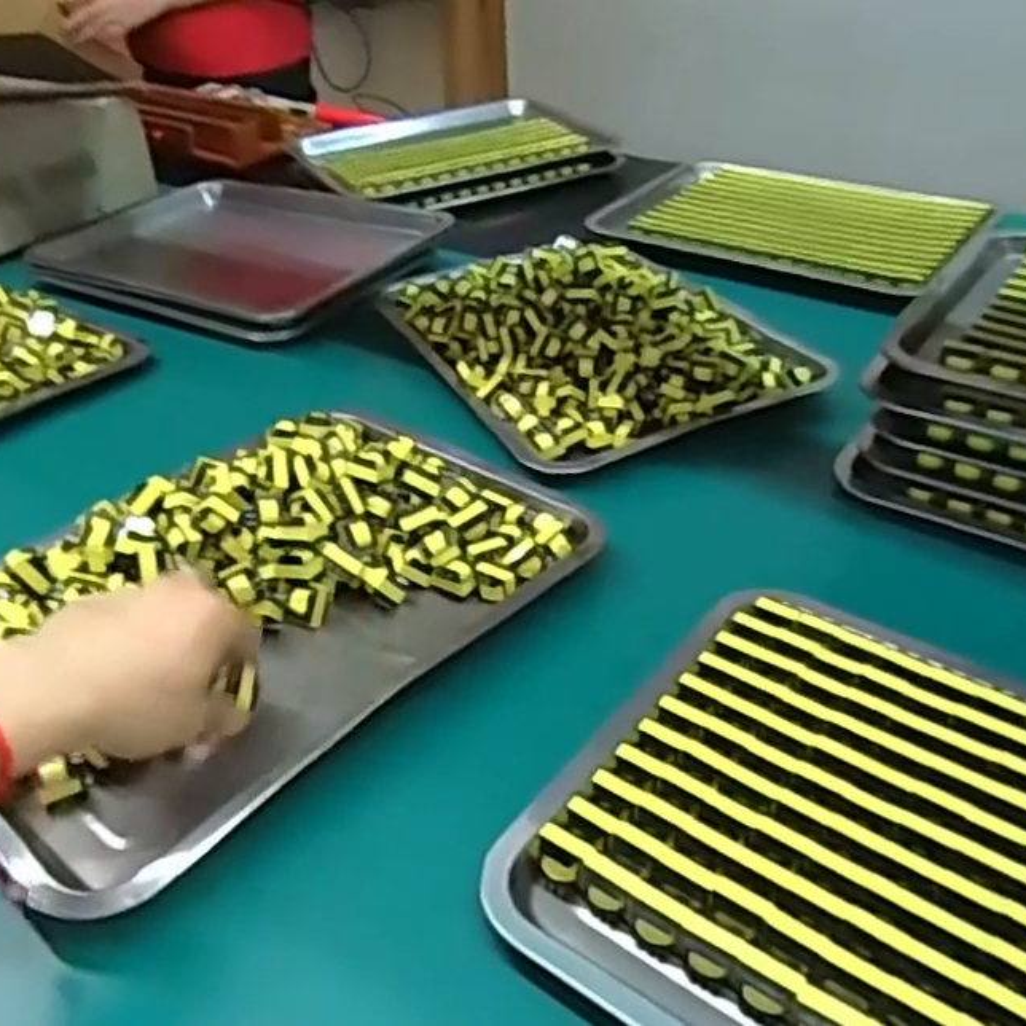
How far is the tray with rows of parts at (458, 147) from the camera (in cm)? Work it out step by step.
Endpoints: (320, 183), (600, 132)
True span ≈ 37.9 cm
Span in pixels = √((600 − 320)² + (183 − 132)²) = 285 px
Focal length ≈ 990 px
Depth = focal length × true span ÷ span in pixels = 990 × 37.9 ÷ 285 = 131.7 cm
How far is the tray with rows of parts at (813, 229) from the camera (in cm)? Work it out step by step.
Endpoints: (617, 200), (958, 253)
True span ≈ 39.0 cm
Span in pixels = √((958 − 617)² + (253 − 200)²) = 345 px
Depth = focal length × true span ÷ span in pixels = 990 × 39.0 ÷ 345 = 111.9 cm
